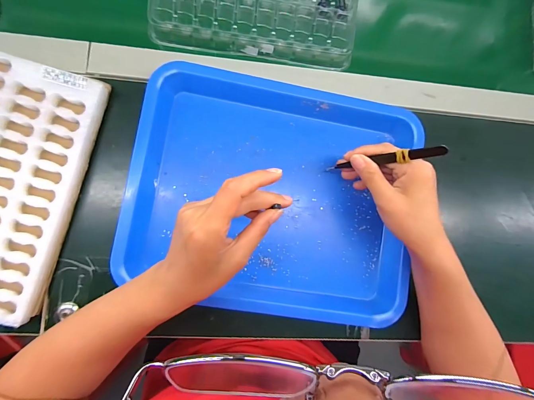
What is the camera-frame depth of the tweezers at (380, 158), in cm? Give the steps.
Edge pixels: (328, 168), (448, 153)
Actual size across the view: about 12.9 cm
Size in pixels = sqrt((448 - 328)^2 + (168 - 153)^2) = 121 px
Focal length: about 290 px
Depth = focal length * actual size / size in pixels = 290 * 12.9 / 121 = 30.9 cm
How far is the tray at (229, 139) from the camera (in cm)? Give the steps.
Edge pixels: (122, 197), (409, 259)
Actual size across the view: about 34.7 cm
Size in pixels = sqrt((409 - 122)^2 + (259 - 197)^2) = 294 px
Depth = focal length * actual size / size in pixels = 290 * 34.7 / 294 = 34.2 cm
